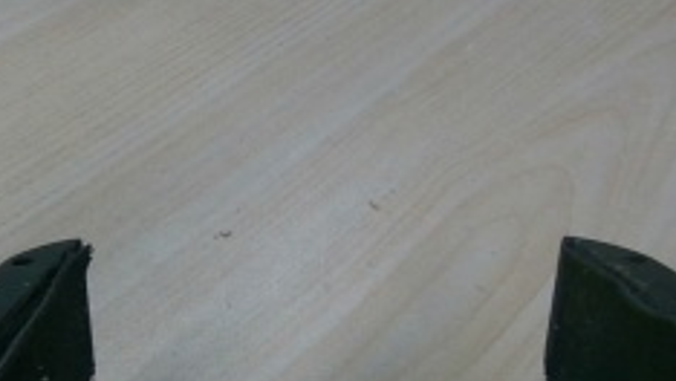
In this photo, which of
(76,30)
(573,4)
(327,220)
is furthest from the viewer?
(573,4)

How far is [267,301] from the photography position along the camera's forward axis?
0.132 m

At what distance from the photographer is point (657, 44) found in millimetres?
211

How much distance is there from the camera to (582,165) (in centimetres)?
17.3

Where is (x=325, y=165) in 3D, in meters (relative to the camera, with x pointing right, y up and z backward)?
(-0.004, 0.006, -0.158)

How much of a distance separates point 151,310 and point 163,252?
1.4cm

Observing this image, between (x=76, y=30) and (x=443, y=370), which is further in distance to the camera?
(x=76, y=30)

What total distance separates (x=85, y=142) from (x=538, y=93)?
0.125m

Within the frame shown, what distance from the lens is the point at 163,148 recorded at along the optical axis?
0.153 m

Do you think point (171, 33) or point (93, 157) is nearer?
point (93, 157)

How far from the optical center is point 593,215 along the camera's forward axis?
0.163 m

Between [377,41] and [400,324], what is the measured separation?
9.1 cm

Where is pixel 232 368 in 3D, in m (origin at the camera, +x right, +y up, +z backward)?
(-0.021, -0.036, -0.122)

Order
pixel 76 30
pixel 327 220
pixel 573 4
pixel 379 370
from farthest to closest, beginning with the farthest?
pixel 573 4, pixel 76 30, pixel 327 220, pixel 379 370

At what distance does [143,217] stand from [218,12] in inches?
2.98

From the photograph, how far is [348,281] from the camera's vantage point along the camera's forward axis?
0.139 m

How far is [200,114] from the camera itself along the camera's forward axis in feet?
0.530

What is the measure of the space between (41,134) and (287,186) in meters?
0.062

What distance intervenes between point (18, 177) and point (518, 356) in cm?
11.9

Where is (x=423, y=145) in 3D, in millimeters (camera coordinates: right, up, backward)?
(22, 11, -168)

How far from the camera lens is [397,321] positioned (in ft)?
0.444

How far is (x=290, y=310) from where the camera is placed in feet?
0.434
